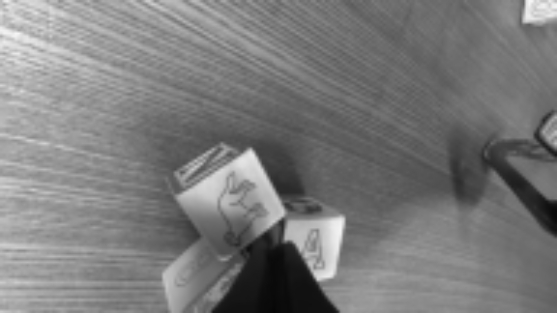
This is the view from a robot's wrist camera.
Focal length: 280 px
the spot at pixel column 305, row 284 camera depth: 6.5 centimetres
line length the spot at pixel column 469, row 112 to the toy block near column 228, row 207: 19.2 centimetres
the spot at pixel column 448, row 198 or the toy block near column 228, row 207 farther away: the spot at pixel column 448, row 198
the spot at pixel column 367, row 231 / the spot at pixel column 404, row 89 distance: 8.8 centimetres
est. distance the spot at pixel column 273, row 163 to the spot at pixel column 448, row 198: 14.9 centimetres
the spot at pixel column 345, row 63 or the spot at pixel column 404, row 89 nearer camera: the spot at pixel column 345, row 63
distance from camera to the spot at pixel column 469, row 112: 20.0 centimetres
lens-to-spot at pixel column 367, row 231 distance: 17.2 centimetres
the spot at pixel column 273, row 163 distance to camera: 13.3 centimetres
